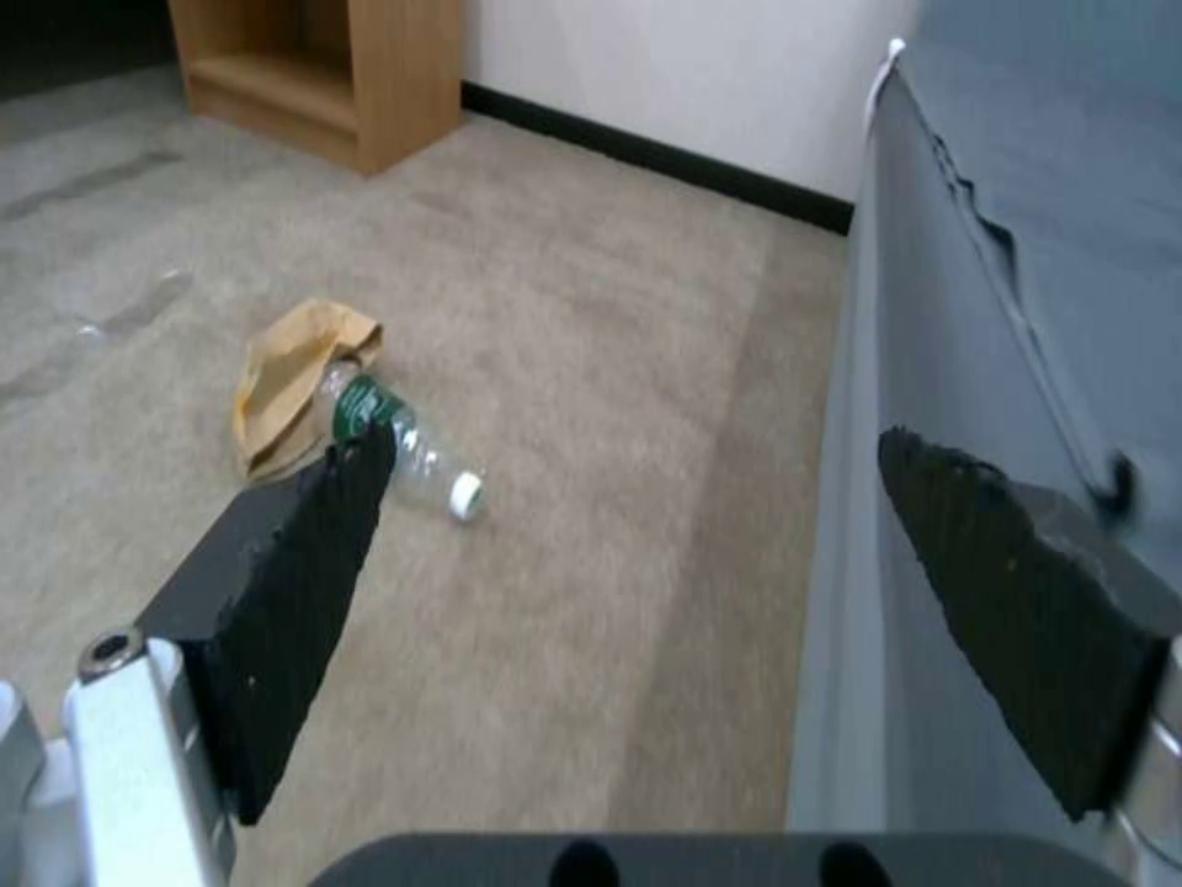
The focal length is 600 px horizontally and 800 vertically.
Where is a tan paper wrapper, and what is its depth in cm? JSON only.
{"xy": [289, 383], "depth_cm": 58.7}
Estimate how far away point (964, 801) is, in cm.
15.5
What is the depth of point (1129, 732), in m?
0.073
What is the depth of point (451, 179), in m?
1.090
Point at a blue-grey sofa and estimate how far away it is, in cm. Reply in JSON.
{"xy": [985, 307], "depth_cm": 26.2}
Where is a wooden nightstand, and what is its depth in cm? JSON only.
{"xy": [333, 62], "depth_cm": 120.0}
